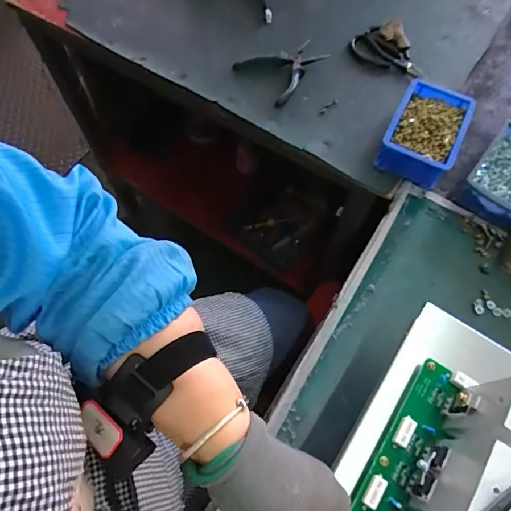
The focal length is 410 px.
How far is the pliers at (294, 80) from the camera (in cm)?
68.7
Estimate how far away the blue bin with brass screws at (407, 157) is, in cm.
60.9
